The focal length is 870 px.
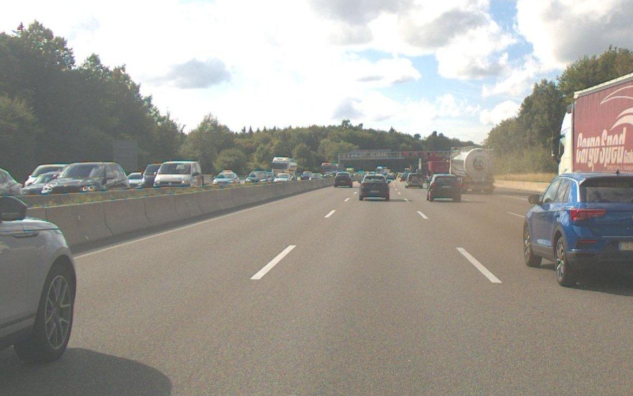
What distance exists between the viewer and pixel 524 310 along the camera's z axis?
966 centimetres

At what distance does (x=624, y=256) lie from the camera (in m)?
10.0

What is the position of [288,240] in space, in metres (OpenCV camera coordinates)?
(-0.62, 0.90, 19.78)

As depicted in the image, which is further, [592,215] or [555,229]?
[555,229]

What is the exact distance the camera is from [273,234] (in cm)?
2164

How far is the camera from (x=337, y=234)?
71.0 ft

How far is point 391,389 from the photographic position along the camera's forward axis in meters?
6.30

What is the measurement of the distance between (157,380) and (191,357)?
79cm

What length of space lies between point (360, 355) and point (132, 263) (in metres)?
8.21

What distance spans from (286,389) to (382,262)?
8733 millimetres

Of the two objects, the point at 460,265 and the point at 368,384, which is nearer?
the point at 368,384

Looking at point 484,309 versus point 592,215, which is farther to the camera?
point 592,215

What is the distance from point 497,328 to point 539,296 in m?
2.41

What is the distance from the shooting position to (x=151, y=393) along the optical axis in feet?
20.1

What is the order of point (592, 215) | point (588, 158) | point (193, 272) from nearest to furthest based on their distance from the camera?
point (592, 215) → point (193, 272) → point (588, 158)

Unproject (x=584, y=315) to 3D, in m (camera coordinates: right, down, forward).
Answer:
(2.91, 1.22, 9.31)

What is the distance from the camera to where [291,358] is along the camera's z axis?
23.8 ft

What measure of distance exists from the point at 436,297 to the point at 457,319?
1.66 m

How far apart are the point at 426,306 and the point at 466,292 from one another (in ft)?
4.42

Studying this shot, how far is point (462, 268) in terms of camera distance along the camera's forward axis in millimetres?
14035

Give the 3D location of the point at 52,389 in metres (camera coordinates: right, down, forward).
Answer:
(-1.86, 1.29, 6.44)

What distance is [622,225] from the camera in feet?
32.9

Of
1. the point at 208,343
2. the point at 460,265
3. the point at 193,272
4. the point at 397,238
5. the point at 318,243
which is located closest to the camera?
the point at 208,343
